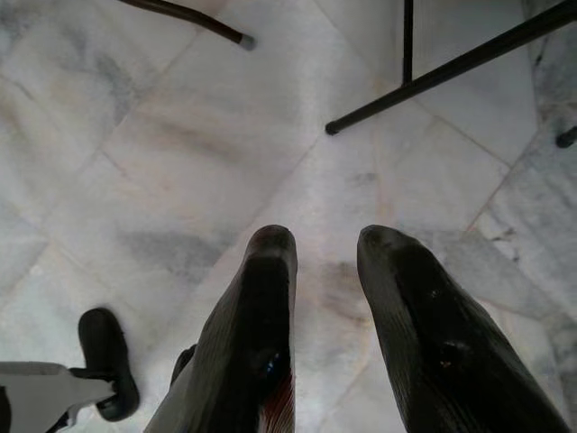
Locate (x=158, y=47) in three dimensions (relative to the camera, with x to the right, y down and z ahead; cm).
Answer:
(-26.1, -33.2, 71.8)

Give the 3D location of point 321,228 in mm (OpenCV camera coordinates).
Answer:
(59, 27, 671)

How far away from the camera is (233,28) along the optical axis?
0.719 meters

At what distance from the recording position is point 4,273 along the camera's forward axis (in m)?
0.679

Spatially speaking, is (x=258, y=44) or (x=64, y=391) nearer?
(x=64, y=391)

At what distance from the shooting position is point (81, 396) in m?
0.496

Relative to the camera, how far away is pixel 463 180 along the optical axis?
2.225ft

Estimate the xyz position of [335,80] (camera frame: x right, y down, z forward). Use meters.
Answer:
(0.089, -0.257, 0.698)

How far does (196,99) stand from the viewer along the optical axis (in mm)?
703

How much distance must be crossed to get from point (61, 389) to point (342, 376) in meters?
0.430

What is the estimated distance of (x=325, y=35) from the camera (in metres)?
0.710

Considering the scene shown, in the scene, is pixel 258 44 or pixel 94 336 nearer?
pixel 94 336

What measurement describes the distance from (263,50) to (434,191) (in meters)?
0.425

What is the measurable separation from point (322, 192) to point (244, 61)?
299mm

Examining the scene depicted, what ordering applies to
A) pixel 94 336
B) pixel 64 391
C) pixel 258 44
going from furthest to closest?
pixel 258 44
pixel 94 336
pixel 64 391

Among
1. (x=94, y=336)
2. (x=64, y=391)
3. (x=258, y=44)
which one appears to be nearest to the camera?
(x=64, y=391)

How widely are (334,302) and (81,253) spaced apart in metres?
0.478

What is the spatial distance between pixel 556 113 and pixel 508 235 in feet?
0.837

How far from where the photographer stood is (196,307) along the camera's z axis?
0.660 m

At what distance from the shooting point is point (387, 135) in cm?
68.6

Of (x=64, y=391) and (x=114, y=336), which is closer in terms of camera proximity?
(x=64, y=391)

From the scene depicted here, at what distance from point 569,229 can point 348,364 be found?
0.476 meters

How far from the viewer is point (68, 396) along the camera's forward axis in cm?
46.6
